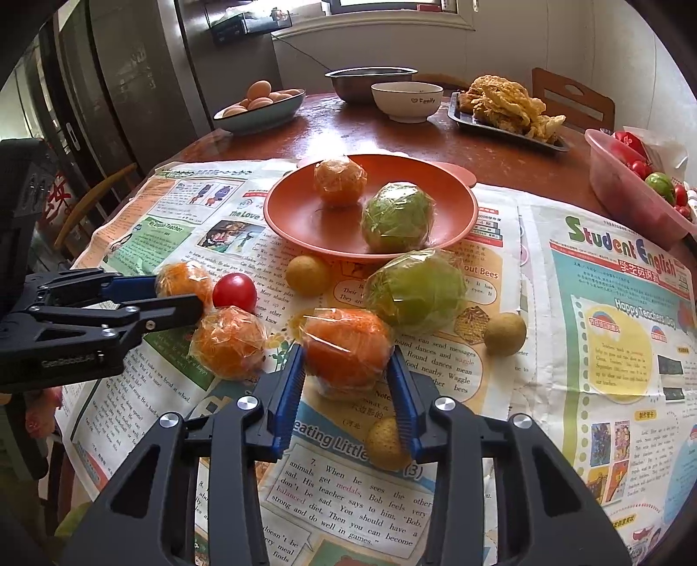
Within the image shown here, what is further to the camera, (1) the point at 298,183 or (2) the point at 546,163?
(2) the point at 546,163

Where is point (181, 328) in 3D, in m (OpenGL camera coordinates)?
(-0.116, -0.029, -0.162)

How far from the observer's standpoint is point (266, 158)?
31.8 cm

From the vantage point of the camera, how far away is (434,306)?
0.116m

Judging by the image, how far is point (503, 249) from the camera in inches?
6.72

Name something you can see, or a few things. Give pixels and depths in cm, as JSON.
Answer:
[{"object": "white bowl", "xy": [407, 102], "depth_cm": 30.9}, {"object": "round reddish-brown worktop", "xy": [349, 135], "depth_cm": 33.6}, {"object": "steel basin", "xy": [370, 81], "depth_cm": 37.2}]

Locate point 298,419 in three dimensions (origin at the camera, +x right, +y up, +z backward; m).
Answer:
(-0.023, -0.066, -0.120)

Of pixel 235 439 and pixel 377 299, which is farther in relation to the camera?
pixel 377 299

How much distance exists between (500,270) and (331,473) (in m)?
0.160

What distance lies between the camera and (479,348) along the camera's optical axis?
131 millimetres

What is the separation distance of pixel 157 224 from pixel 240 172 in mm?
122

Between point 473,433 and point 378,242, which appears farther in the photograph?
point 378,242

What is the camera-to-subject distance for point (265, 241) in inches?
7.96

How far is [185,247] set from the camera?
0.215 metres

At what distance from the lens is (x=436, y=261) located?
0.122m

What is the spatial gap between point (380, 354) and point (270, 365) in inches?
2.71

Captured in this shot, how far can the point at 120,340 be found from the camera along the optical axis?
0.277 ft

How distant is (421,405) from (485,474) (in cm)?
6.5
